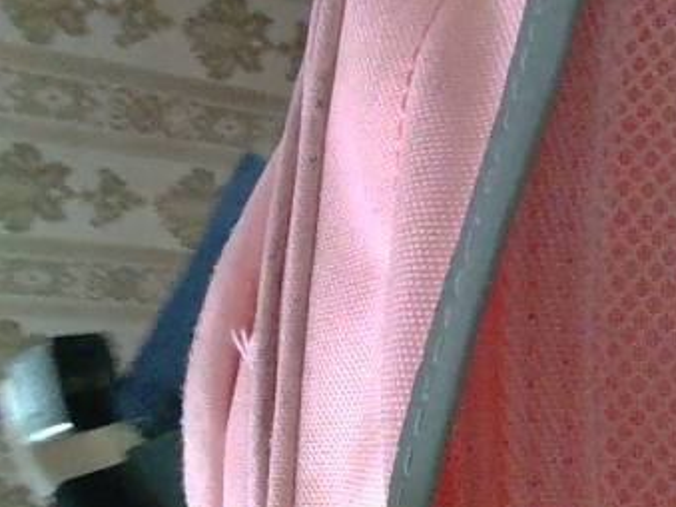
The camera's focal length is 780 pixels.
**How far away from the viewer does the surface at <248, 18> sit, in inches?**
Roughly 24.6 in.

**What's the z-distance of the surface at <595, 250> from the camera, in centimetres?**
Roughly 9.7 cm.

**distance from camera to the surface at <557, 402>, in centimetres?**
Roughly 9.8 cm.

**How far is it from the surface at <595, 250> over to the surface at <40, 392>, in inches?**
Roughly 11.0 in.

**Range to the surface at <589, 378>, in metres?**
Roughly 0.097 m.

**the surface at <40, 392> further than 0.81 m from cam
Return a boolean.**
False

